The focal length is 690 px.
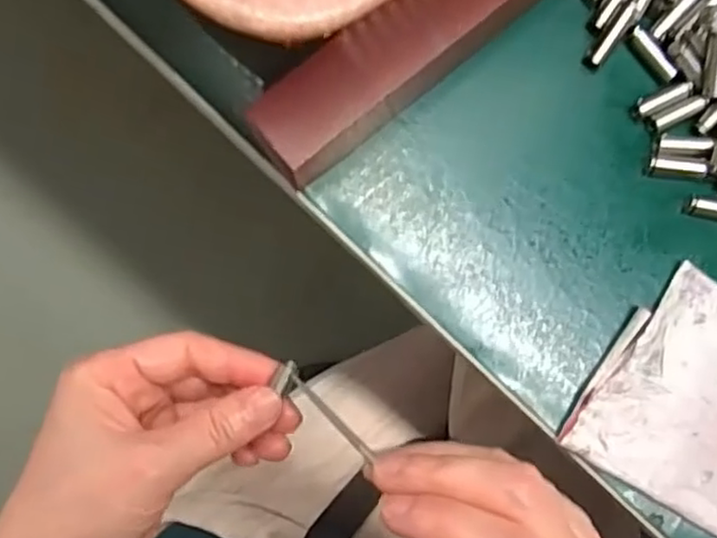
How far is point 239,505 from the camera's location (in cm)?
42.2

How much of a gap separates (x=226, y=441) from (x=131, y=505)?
0.037 metres

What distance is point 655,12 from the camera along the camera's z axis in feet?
0.910

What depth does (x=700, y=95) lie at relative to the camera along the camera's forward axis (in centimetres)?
27.3

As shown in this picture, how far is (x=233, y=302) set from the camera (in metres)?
1.132

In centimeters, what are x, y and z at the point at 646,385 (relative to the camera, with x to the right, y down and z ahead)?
(11.5, 4.6, 26.4)

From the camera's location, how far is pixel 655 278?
0.891 feet

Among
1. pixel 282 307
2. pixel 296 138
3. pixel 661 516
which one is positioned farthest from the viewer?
pixel 282 307

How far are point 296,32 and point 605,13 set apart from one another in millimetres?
149

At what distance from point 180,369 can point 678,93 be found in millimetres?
222

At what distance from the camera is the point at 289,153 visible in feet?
0.763

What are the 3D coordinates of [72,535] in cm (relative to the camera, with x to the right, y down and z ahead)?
(-9.2, 8.6, 22.6)

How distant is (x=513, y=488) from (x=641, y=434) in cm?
10.0

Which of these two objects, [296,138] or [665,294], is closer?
[296,138]

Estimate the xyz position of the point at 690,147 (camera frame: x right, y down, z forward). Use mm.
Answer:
(134, -49, 274)

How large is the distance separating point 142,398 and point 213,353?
31 millimetres

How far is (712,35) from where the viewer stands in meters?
0.263

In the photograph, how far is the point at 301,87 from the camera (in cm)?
23.8

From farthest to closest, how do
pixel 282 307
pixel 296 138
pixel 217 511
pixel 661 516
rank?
pixel 282 307
pixel 217 511
pixel 661 516
pixel 296 138

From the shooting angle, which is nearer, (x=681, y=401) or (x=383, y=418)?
(x=681, y=401)

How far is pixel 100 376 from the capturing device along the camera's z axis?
254mm

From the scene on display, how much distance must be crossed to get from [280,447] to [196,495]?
0.207 meters

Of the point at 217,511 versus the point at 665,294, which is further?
the point at 217,511
